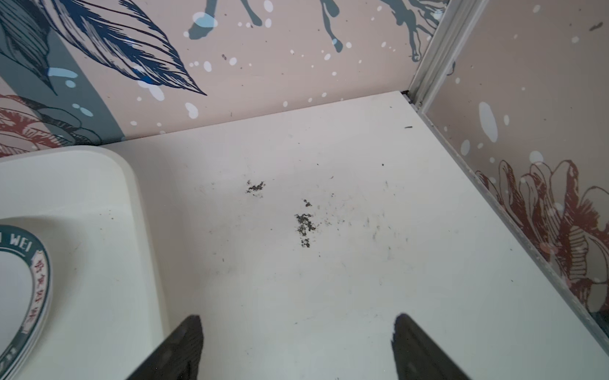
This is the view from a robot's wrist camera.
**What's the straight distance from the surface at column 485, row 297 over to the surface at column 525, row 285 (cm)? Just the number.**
5.9

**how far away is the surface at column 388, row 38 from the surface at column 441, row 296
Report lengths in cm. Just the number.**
38.7

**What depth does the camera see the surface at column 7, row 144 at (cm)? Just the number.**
34.5

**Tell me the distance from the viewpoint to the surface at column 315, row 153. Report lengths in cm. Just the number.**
40.7

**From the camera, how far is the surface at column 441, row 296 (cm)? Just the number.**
30.6

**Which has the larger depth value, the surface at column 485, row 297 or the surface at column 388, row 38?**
surface at column 388, row 38

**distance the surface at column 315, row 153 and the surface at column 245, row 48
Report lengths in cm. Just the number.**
18.3

